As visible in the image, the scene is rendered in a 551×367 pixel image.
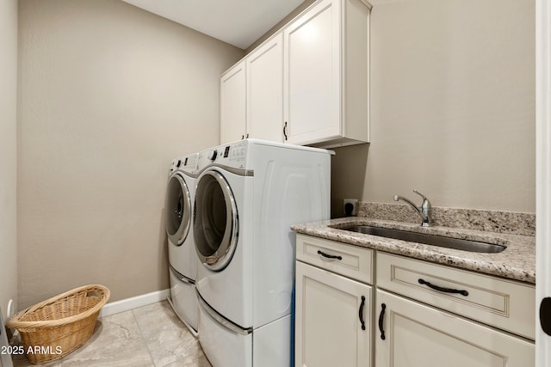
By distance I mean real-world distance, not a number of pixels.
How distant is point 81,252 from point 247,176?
5.59 feet

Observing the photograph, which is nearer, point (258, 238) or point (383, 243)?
point (383, 243)

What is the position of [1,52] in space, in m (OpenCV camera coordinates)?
(-1.58, -0.75, 1.43)

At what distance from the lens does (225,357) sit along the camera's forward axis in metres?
1.33

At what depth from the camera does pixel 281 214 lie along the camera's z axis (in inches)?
54.2

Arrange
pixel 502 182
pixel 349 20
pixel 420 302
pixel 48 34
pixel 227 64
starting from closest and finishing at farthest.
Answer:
pixel 420 302 < pixel 502 182 < pixel 349 20 < pixel 48 34 < pixel 227 64

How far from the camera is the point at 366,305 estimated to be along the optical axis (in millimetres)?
1006

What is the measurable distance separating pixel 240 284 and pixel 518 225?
1.33 meters

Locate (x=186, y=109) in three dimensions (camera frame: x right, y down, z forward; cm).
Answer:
(-89, -74, 249)

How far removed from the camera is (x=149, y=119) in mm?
2285

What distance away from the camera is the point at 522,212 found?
3.74ft

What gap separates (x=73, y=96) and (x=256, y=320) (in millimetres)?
2141

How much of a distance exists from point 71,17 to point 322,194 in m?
2.36

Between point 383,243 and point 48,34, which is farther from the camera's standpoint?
point 48,34

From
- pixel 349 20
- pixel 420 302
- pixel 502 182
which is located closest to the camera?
pixel 420 302

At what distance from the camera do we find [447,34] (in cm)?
138

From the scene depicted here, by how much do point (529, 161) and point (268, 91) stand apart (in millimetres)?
1681

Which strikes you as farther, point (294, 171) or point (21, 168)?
point (21, 168)

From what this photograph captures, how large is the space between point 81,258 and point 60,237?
22cm

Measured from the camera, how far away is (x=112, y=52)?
2.10 meters

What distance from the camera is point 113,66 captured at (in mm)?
2105

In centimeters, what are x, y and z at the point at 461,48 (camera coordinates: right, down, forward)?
(99, -72, 132)

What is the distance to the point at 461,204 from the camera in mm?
1331
